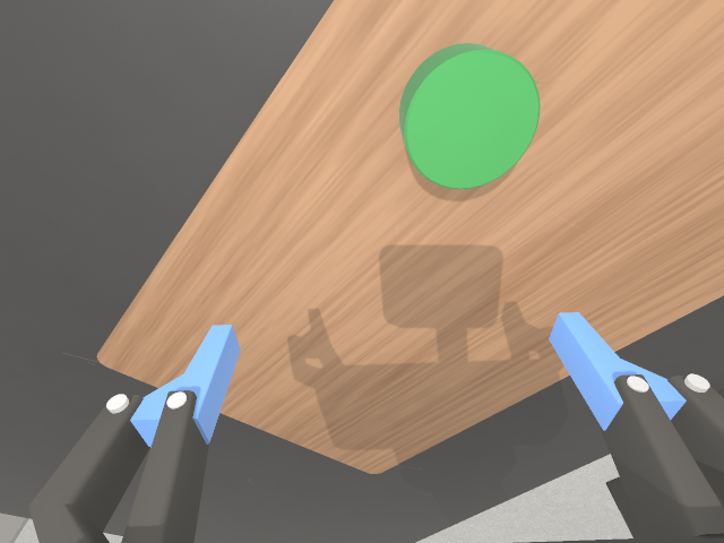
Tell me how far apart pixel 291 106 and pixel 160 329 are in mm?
183

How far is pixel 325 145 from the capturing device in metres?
0.179

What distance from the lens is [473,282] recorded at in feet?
0.762

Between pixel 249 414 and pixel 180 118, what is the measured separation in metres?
0.249

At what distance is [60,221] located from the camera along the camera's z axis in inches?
8.03

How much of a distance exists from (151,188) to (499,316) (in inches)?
8.95

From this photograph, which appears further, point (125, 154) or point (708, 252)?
point (708, 252)

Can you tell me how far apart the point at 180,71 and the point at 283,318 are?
0.153 meters

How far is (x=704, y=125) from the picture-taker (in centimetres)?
17.5

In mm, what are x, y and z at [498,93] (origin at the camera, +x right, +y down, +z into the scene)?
(53, -69, 141)

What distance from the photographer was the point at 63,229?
207 mm

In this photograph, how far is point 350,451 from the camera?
0.361 m

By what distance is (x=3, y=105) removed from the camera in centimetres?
16.8

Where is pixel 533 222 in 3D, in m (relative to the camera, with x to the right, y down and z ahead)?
(0.097, -0.028, 0.206)

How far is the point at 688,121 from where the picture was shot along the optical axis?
0.174 m

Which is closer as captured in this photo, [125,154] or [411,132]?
[411,132]
